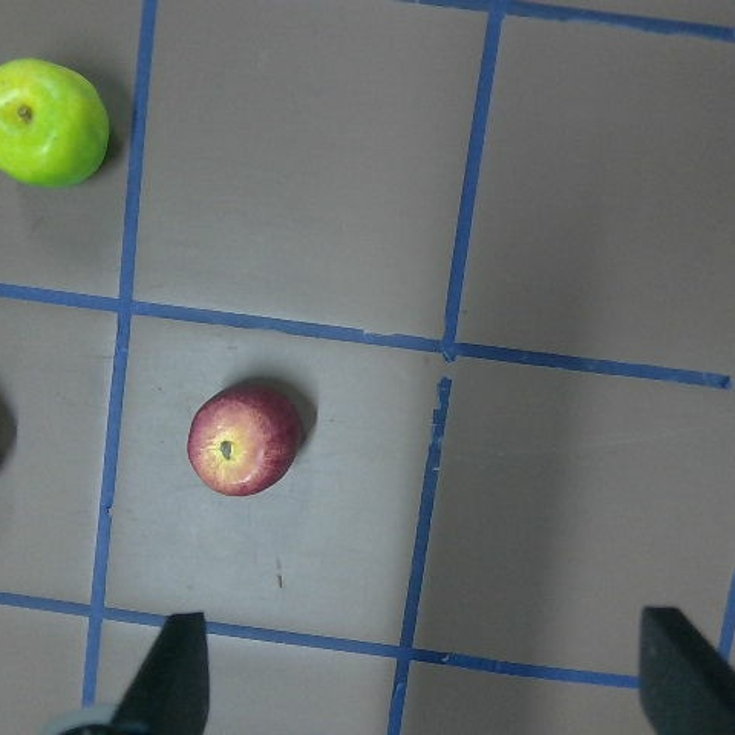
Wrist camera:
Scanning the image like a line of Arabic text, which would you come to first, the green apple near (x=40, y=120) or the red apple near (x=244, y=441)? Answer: the red apple
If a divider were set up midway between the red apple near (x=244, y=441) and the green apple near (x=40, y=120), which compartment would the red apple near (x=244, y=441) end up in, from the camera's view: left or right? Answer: right
